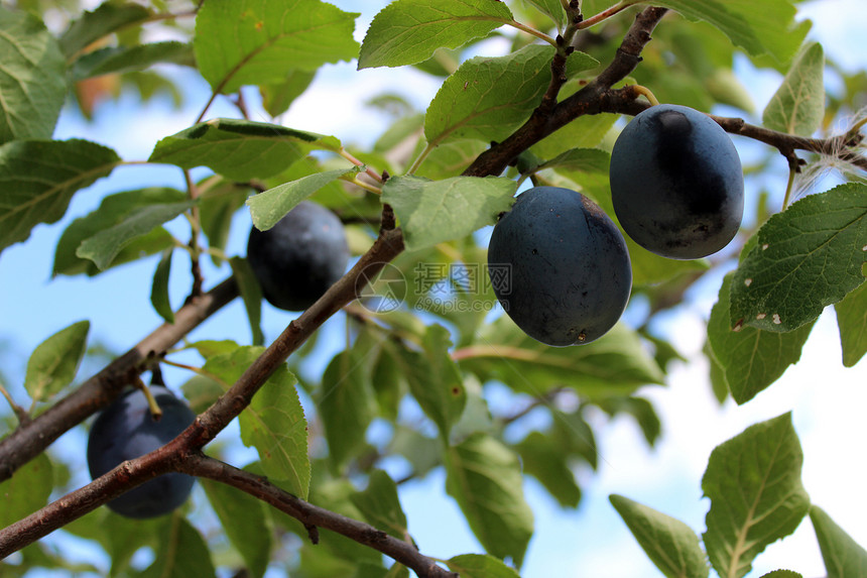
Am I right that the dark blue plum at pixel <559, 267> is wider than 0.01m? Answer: Yep
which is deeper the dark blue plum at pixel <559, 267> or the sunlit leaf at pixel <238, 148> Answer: The sunlit leaf
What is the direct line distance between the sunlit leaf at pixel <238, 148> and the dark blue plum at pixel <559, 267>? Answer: Approximately 3.8in
